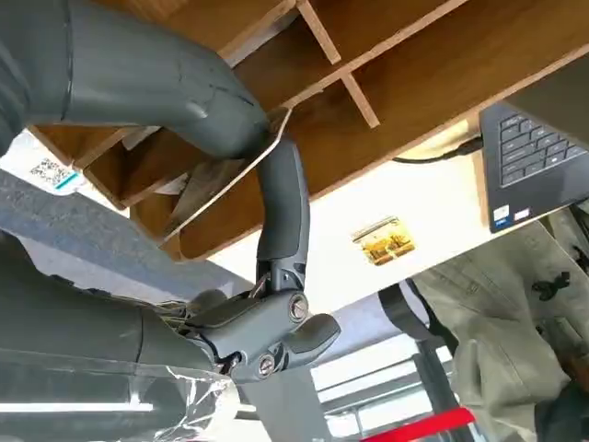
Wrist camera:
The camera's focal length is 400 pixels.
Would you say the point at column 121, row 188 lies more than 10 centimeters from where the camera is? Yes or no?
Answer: yes
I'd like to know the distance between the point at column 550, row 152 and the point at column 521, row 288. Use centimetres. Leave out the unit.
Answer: 36.8
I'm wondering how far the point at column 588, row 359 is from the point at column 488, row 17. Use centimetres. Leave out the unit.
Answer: 65.7
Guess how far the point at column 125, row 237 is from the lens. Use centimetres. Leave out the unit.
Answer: 156.6
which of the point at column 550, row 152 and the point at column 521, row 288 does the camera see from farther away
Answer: point at column 521, row 288
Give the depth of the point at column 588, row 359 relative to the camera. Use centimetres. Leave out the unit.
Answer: 61.3
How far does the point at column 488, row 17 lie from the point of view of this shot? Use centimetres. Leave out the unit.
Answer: 14.4
